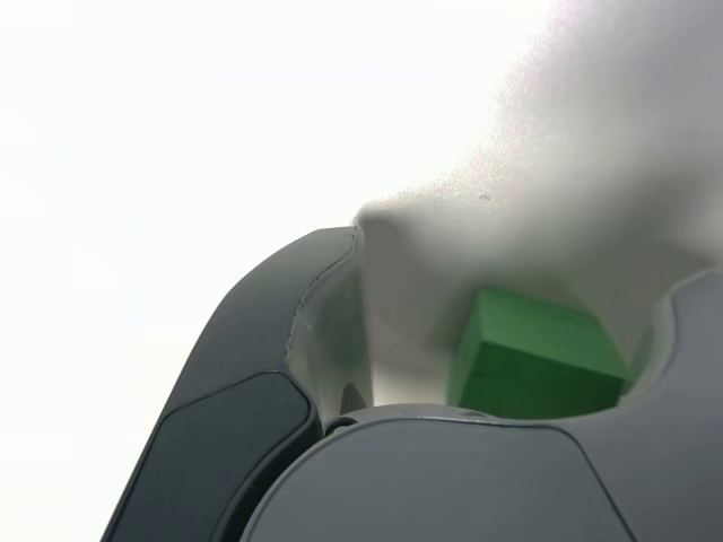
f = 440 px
Distance between pixel (93, 347) and pixel (536, 235) please
(Unit: cm) Roughly is fine.
Answer:
20 centimeters
Which is the more distant of pixel (219, 45) and pixel (224, 350)?
Answer:
Pixel (219, 45)
In this image, is pixel (125, 22) over 31 centimeters away from the camera?
Answer:
No
Please compare pixel (536, 235) and pixel (68, 247) and say which is nearer to the camera.
Answer:
Pixel (536, 235)
which one is more distant pixel (429, 105) or pixel (93, 347)
Answer:
Pixel (93, 347)
